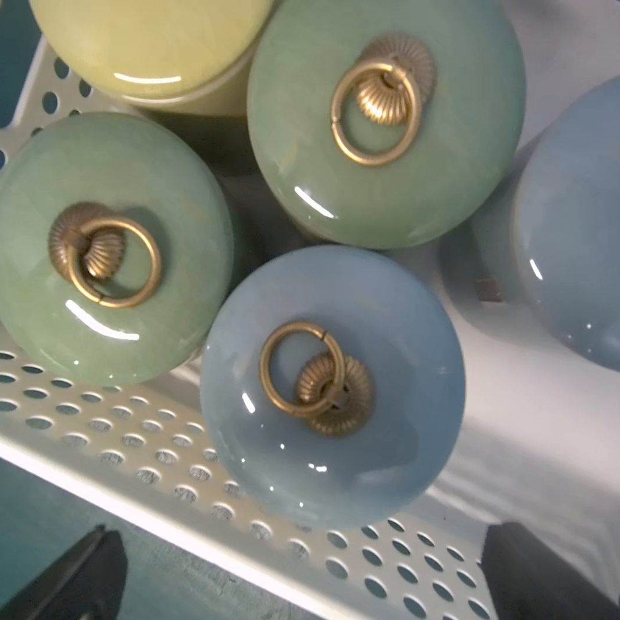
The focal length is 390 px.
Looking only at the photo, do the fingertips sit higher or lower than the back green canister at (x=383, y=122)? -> lower
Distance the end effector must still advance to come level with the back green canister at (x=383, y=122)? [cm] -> 5.6
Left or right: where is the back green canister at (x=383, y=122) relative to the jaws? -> right
